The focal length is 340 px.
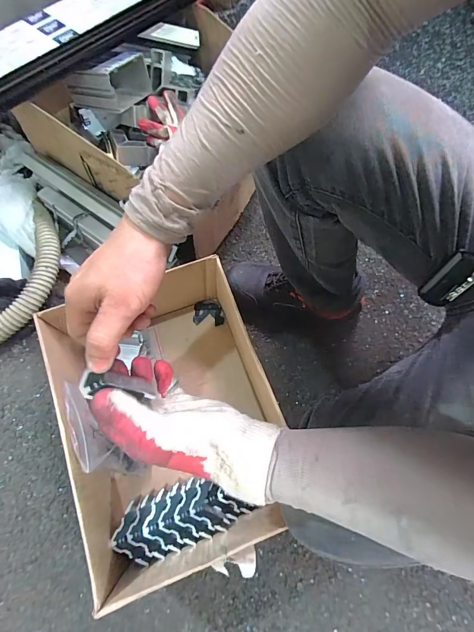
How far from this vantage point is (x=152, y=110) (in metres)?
0.71

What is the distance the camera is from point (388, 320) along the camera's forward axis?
767 mm

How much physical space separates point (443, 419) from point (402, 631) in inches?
19.42

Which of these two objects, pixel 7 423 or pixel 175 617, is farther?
pixel 7 423

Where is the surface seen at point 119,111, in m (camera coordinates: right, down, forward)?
(-0.255, -0.445, 0.711)

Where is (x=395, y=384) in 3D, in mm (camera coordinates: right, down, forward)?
(173, 74, 382)

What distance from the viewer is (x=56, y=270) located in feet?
2.27

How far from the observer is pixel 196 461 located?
27.8cm

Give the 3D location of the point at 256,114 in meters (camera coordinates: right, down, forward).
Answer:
(0.014, -0.148, 0.243)

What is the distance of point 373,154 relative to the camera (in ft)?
1.04

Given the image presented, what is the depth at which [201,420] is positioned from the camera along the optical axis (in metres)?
0.30

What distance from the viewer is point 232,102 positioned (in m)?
0.24

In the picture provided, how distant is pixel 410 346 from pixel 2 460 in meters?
0.83

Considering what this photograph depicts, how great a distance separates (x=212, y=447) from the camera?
0.924 ft

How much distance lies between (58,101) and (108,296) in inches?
30.01

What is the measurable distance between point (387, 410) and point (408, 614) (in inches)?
19.06

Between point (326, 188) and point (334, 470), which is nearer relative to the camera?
point (334, 470)

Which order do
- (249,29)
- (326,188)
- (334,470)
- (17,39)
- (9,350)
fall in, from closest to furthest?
1. (249,29)
2. (334,470)
3. (326,188)
4. (17,39)
5. (9,350)

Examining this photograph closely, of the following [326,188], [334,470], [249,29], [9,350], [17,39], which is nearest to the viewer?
[249,29]

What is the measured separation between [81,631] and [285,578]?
33.2cm

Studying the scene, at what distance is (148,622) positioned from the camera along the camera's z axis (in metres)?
0.57

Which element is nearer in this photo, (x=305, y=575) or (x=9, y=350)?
(x=305, y=575)

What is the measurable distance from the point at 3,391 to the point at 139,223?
1.931 feet
